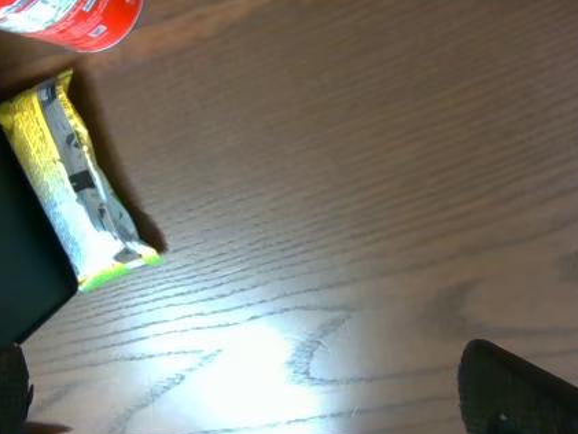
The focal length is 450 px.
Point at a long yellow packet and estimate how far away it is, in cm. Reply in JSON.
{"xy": [45, 132], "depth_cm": 24.5}
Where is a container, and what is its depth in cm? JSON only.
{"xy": [67, 6], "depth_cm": 18.0}
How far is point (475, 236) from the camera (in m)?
0.257
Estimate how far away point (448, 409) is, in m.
0.283
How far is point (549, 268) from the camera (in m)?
0.257
